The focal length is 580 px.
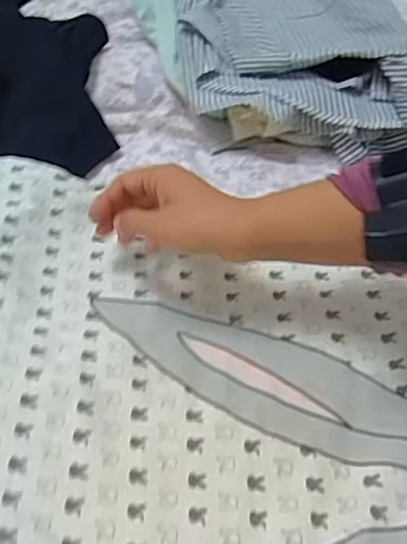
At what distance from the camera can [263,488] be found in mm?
420

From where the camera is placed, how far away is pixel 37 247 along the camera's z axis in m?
0.50

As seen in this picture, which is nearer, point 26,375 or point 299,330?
point 26,375

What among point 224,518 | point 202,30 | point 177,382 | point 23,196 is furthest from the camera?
point 202,30

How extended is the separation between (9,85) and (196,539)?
430 mm

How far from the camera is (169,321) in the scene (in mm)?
486

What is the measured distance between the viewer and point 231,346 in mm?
480

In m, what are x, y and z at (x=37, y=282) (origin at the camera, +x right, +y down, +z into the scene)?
(-0.140, 0.008, 0.488)

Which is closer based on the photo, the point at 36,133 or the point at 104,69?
the point at 36,133

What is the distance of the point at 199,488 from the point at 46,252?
225 mm

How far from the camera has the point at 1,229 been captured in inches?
19.35

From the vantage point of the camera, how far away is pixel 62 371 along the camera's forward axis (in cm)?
43.7

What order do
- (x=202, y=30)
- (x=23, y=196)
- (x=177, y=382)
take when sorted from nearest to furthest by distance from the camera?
(x=177, y=382) < (x=23, y=196) < (x=202, y=30)

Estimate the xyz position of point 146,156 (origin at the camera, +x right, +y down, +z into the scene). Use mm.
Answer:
(-60, -121, 598)

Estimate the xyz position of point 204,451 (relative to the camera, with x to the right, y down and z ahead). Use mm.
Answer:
(-1, 120, 427)

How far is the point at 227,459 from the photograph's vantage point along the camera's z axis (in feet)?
1.40

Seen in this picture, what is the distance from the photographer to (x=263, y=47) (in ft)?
1.93

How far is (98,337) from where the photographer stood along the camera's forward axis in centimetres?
46.9

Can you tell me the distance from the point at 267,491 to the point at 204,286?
0.540 feet

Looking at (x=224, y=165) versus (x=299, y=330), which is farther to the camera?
(x=224, y=165)

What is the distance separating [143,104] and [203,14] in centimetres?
11.8

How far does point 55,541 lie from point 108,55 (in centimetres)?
47.5

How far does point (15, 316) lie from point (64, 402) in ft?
0.28
